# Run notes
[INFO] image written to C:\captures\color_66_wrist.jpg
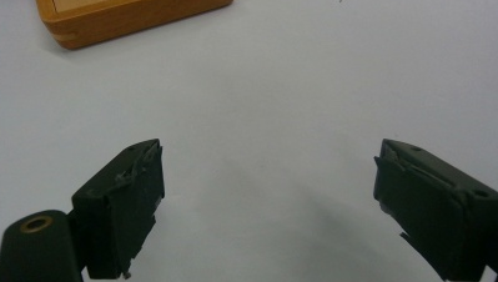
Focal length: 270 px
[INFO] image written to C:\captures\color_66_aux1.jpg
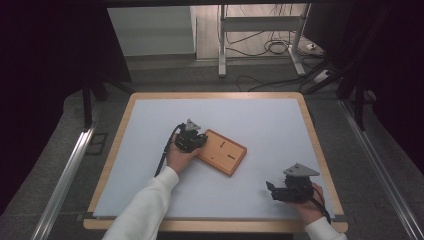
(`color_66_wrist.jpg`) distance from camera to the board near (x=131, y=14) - 0.164 m
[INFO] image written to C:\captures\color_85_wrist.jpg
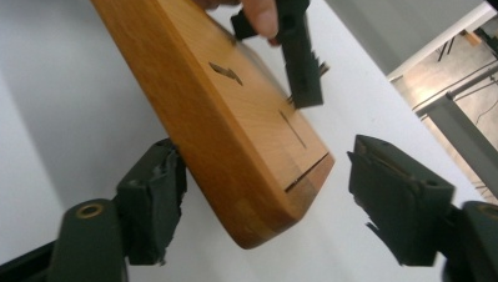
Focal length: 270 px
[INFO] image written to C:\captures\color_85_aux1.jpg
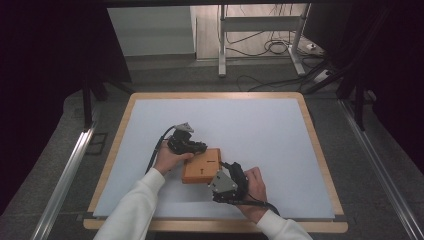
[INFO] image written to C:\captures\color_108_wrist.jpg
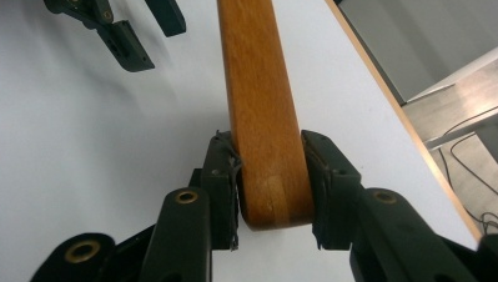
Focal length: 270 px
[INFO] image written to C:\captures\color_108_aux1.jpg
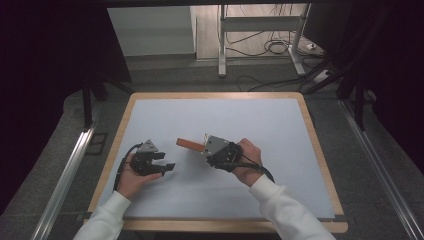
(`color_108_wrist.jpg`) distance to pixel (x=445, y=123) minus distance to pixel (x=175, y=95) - 1.554 m
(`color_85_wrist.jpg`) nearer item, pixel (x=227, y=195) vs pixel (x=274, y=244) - pixel (x=227, y=195)
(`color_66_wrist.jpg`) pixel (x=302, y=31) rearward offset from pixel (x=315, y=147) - 0.043 m
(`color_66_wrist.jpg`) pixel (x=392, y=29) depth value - 0.189 m
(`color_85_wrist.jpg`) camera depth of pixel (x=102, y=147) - 0.156 m
